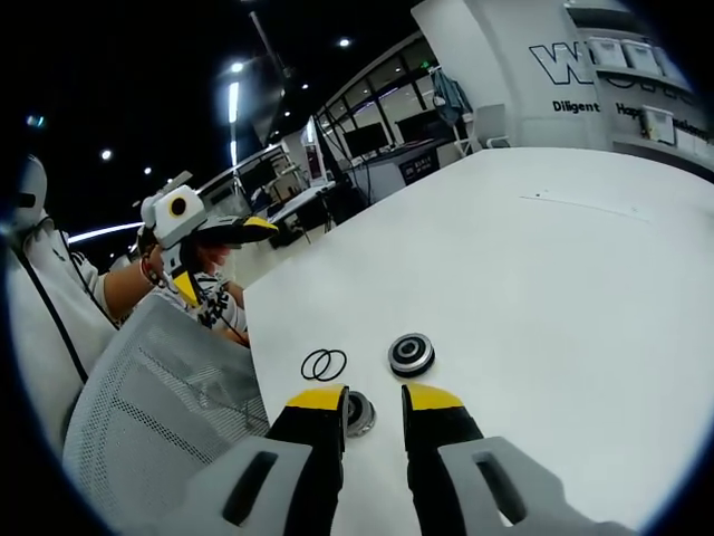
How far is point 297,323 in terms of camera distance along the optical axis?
349mm

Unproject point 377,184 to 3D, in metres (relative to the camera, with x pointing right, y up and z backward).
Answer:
(0.103, 0.885, -2.232)

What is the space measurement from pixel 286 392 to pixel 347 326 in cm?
11.5

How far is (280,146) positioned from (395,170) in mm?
4185

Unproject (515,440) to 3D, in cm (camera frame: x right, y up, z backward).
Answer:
(10.4, -11.7, -11.0)

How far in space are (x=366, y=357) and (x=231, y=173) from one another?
19.847ft

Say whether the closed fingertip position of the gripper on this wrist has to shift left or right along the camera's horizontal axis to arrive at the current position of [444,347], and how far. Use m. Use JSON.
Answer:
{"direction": "right", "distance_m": 0.070}

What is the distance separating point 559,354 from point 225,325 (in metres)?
0.93

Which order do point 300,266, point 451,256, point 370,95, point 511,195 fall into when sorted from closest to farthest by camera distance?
point 451,256 < point 511,195 < point 300,266 < point 370,95

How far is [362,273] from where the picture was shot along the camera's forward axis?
0.40 meters

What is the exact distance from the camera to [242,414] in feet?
0.72

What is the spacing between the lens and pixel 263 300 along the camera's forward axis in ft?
1.55

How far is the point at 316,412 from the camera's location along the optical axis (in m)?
0.08

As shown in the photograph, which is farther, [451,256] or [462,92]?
[462,92]

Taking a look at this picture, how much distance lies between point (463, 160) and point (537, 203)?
0.62 m

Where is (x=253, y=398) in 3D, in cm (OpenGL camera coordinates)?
(-15.2, -16.7, -25.9)

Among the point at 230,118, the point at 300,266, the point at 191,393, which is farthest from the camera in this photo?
the point at 230,118

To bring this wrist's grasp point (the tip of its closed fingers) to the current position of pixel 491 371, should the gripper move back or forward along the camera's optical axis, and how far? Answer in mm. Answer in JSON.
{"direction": "forward", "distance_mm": 42}

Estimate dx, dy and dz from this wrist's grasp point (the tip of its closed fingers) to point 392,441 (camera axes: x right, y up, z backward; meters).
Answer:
(0.016, -0.071, -0.027)

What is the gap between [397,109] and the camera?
3.33m

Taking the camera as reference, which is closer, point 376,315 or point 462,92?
point 376,315

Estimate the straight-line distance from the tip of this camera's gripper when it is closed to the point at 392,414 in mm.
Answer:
76

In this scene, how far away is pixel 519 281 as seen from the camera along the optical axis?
23.2 centimetres

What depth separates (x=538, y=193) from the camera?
1.249 feet

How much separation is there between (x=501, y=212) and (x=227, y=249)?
17.98 inches

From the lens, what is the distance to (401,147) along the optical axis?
240.7cm

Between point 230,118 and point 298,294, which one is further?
point 230,118
